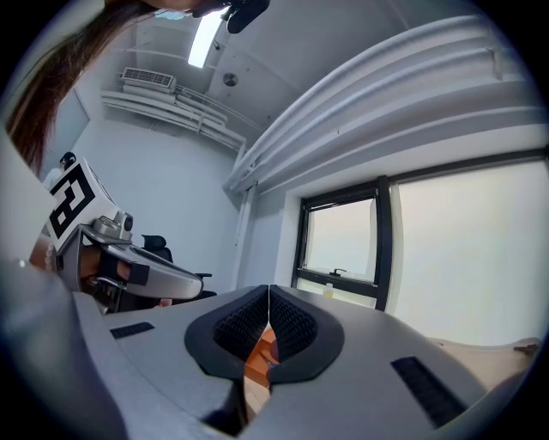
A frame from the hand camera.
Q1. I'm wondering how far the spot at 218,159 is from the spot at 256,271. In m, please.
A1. 1.92

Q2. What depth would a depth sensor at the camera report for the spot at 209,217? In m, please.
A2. 1.91

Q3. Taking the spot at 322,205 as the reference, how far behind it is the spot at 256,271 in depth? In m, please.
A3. 0.25

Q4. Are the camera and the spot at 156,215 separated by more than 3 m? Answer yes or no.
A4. No.

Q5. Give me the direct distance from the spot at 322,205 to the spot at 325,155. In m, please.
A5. 0.51

